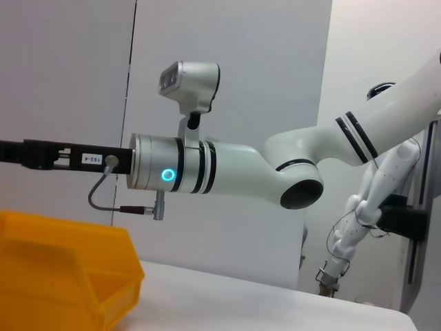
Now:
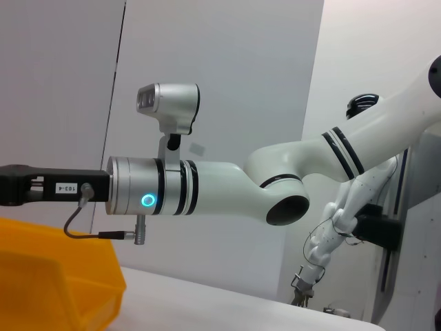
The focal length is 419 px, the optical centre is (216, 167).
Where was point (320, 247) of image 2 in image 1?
[343, 240]
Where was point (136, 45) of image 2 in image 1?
[148, 42]
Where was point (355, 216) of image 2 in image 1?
[379, 207]
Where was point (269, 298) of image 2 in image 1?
[289, 288]
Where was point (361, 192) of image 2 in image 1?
[384, 182]
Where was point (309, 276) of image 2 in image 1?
[334, 269]
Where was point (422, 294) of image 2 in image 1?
out of view
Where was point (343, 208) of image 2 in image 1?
[366, 200]
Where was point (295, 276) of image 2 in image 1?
[320, 270]
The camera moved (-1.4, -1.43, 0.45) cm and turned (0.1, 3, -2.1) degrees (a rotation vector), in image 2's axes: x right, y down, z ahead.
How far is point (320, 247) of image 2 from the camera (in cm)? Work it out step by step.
Same point in image 1: (343, 240)
Lens distortion: small
Corrected for the turn = (343, 240) rotated by (-0.1, -3, 2.1) degrees = (317, 244)
Disparity in x = 317 - 320 = -3 px, too small to triangulate
Depth ≈ 194.0 cm
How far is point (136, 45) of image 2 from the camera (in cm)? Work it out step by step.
Same point in image 1: (148, 42)
Lens distortion: small
Corrected for the turn = (148, 42) rotated by (-0.1, -3, 2.1) degrees = (130, 39)
Disparity in x = 130 - 136 = -6 px, too small to triangulate
Depth ≈ 87.0 cm
